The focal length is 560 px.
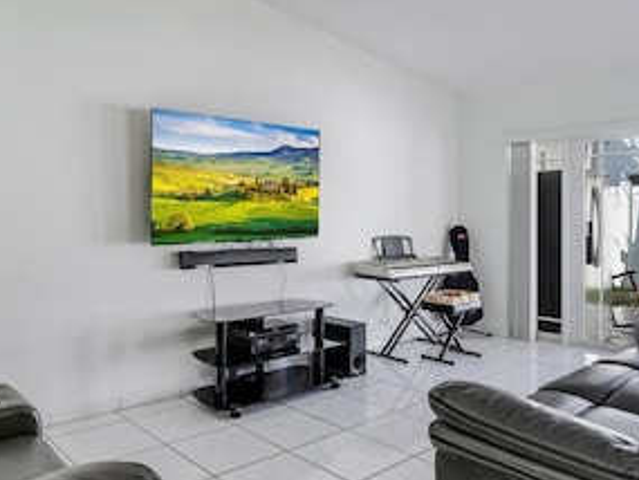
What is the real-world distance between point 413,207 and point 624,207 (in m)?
1.74

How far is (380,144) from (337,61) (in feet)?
2.75

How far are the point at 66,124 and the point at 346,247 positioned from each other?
2.46 m

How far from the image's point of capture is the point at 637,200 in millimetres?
4924

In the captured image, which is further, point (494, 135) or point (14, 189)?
point (494, 135)

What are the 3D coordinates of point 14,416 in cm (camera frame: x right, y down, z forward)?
(-101, 58, 177)

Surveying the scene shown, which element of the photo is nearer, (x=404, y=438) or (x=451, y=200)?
(x=404, y=438)

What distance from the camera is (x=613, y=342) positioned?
5.18 metres

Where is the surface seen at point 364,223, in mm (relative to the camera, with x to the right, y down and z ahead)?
(355, -157, 4847)

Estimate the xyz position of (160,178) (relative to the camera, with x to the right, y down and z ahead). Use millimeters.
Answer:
(-986, -382, 3298)

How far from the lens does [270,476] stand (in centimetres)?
257

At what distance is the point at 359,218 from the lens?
15.7ft

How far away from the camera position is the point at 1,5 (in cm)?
276

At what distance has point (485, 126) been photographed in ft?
18.7

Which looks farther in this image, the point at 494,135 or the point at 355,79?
the point at 494,135

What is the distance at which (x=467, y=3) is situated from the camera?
12.9ft

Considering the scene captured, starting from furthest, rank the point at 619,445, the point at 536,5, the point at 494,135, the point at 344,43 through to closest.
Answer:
1. the point at 494,135
2. the point at 344,43
3. the point at 536,5
4. the point at 619,445

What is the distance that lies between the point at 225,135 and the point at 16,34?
1340mm

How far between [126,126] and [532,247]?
3.90 meters

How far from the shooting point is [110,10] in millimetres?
3188

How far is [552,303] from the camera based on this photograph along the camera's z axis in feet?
18.2

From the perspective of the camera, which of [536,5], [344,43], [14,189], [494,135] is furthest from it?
[494,135]

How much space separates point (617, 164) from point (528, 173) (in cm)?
73
